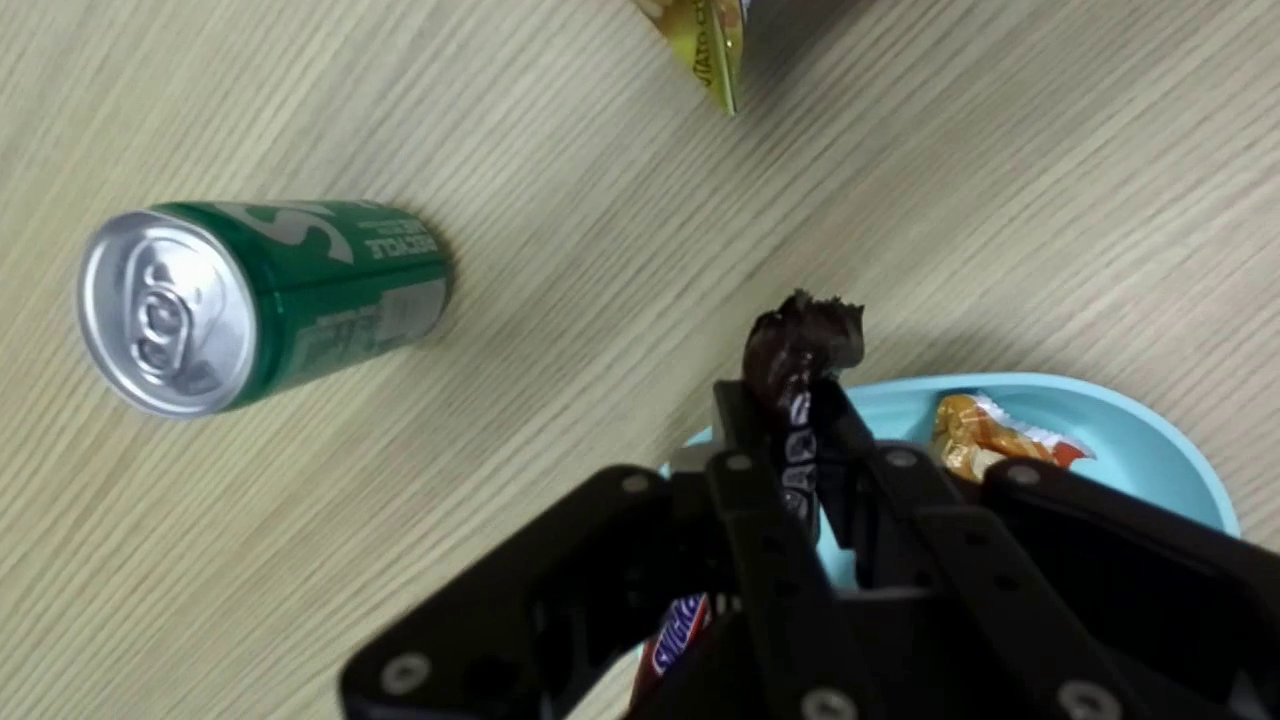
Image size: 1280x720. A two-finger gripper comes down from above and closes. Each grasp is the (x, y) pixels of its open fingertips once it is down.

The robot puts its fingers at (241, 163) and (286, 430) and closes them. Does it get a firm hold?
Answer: Yes

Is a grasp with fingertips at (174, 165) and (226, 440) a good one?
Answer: Yes

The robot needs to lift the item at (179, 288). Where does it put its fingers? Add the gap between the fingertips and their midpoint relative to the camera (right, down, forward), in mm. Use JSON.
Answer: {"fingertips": [[223, 167], [286, 429]], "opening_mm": 77, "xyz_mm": [-113, -14, 212]}

